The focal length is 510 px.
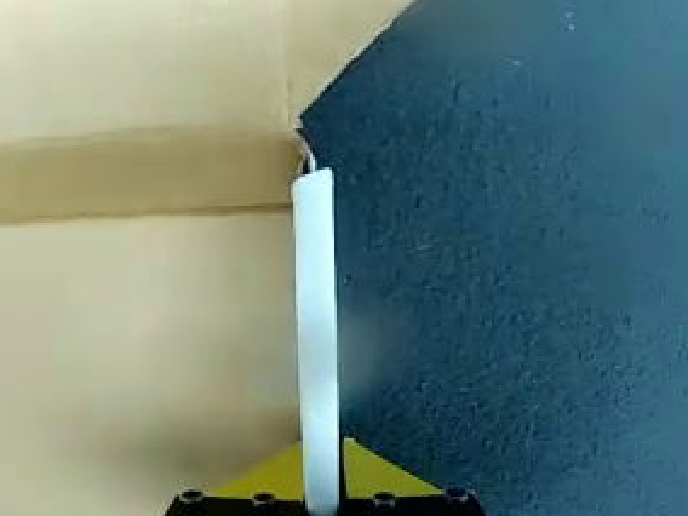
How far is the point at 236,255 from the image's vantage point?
110 mm

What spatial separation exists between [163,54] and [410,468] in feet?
0.359

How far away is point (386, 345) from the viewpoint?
0.109 meters

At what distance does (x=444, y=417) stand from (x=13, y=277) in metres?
0.109

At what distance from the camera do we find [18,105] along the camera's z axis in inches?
4.05

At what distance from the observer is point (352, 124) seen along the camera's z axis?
0.109m

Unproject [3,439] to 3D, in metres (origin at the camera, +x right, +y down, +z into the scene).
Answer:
(-0.088, 0.047, 0.105)

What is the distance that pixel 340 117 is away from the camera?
109mm

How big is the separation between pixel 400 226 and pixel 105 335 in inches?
2.81

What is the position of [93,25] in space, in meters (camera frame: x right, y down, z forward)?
(-0.061, -0.058, 0.105)

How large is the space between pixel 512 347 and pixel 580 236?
30mm

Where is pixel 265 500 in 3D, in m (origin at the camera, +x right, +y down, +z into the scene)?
(-0.012, 0.039, 0.074)

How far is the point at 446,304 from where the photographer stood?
10.9 centimetres

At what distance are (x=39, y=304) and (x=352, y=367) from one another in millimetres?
76

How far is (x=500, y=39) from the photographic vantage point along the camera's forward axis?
11.0cm

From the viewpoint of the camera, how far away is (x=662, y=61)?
0.111 m

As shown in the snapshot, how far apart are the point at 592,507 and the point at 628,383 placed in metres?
0.034

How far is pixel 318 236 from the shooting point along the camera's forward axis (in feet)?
0.249
